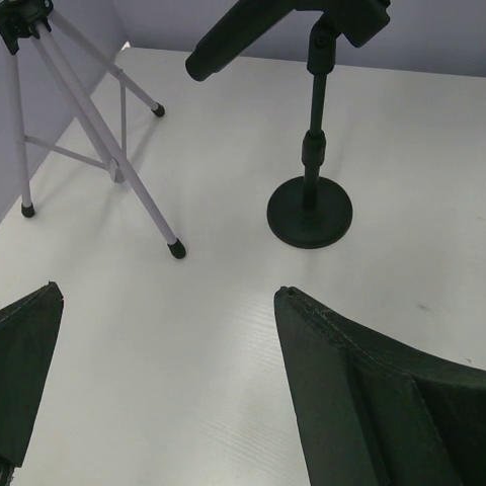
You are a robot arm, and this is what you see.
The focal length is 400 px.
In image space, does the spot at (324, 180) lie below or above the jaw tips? above
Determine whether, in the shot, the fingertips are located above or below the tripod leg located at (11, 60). below
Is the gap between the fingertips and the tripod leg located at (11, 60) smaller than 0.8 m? yes
